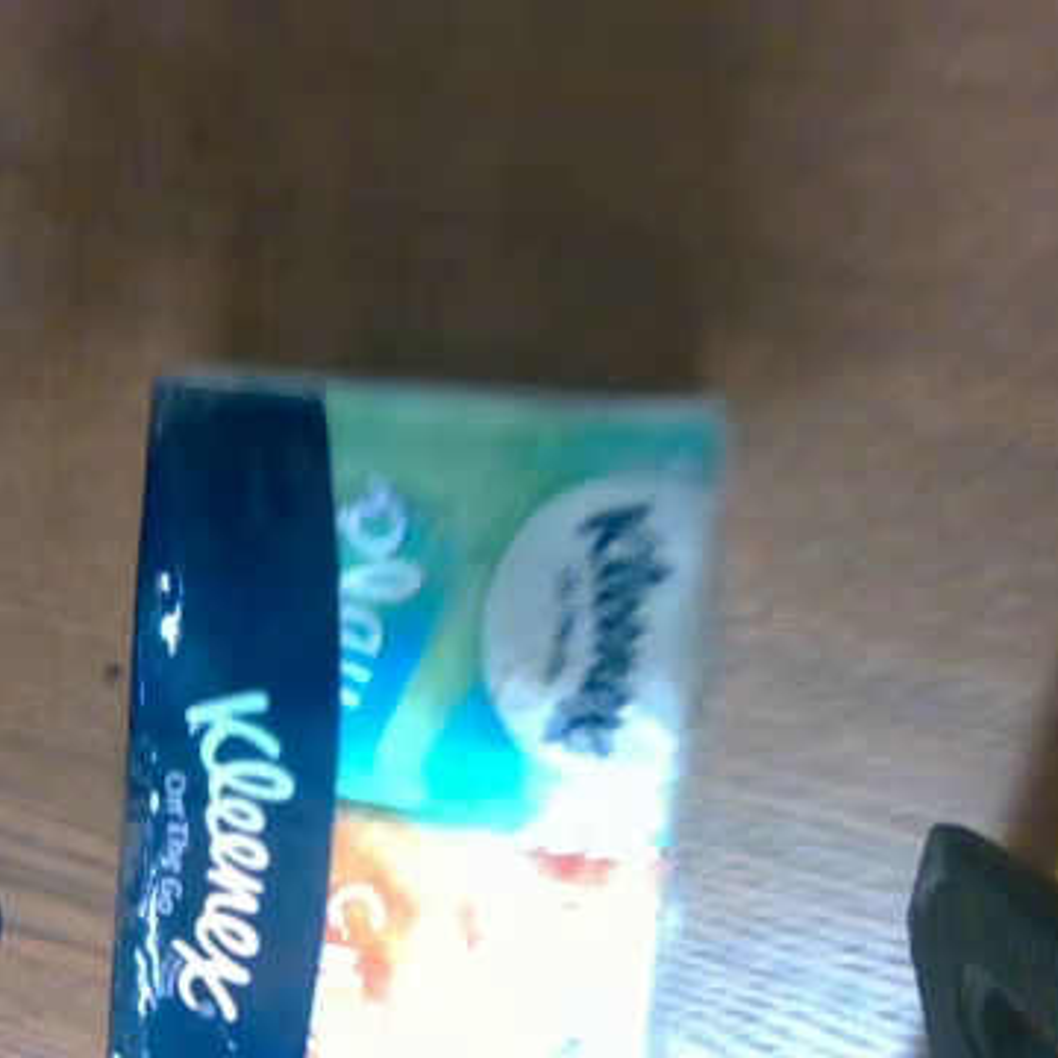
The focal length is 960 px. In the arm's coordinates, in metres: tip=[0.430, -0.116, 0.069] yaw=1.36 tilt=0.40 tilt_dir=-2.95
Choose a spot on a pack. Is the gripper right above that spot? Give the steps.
Pack: at (407, 768)
Where the gripper would land: (488, 799)
Gap right in the image ≈ -0.011 m
Gap up in the image ≈ 0.004 m
Image right, in the arm's axes = (cos(yaw), sin(yaw)) = (cos(1.36), sin(1.36)) = (0.209, 0.978)
Image up, in the arm's axes = (-sin(yaw), cos(yaw)) = (-0.978, 0.209)
Move = gap right × image right + gap up × image up = -0.011 × (0.209, 0.978) + 0.004 × (-0.978, 0.209) = (-0.006, -0.010) m
New position = tip + move = (0.430, -0.116) + (-0.006, -0.010) = (0.424, -0.126) m
Distance to move = √((-0.006)² + (-0.010)²) = 0.012 m
Lined up (within 0.02 m)? 0.012 < 0.02, so yes
